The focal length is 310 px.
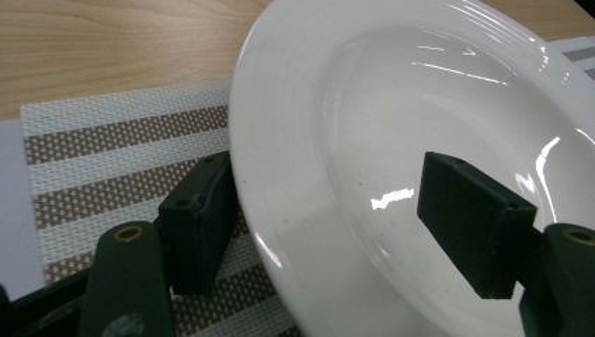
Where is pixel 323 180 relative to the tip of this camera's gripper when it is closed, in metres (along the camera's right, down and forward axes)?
(-0.002, 0.002, -0.013)

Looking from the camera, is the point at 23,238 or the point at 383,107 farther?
the point at 383,107

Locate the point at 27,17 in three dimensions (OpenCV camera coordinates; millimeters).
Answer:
(-133, -74, 149)

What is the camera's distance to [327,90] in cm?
12.7

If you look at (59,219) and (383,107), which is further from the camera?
(383,107)

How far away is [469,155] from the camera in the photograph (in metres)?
0.15

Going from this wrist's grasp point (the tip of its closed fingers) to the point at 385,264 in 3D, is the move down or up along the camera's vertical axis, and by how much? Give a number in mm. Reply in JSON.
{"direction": "down", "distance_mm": 33}

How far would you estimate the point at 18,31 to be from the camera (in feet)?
0.47

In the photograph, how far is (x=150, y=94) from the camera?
125 millimetres

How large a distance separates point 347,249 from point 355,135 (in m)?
0.06

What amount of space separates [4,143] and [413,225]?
0.15m

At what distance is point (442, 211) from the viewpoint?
0.09 m

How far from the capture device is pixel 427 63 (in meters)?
0.17

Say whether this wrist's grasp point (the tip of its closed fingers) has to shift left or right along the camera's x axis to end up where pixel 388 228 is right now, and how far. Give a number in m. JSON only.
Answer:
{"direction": "right", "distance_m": 0.026}

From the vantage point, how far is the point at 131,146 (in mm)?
113

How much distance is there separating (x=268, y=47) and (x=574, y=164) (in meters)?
0.17

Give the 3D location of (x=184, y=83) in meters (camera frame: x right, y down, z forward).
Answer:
(-0.059, -0.044, 0.157)

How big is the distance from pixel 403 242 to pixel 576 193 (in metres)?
0.10

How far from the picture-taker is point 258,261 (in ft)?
0.35

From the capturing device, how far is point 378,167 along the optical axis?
0.13 meters

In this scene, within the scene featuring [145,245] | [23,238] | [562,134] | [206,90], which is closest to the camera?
[145,245]

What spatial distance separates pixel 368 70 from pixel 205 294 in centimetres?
12.5

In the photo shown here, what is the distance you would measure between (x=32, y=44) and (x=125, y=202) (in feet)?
0.34

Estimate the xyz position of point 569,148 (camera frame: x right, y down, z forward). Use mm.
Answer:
(144, -11, 160)

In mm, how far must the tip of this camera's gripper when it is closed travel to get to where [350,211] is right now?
18

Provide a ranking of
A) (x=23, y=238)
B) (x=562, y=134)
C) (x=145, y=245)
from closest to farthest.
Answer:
(x=145, y=245) → (x=23, y=238) → (x=562, y=134)

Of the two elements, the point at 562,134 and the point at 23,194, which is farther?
the point at 562,134
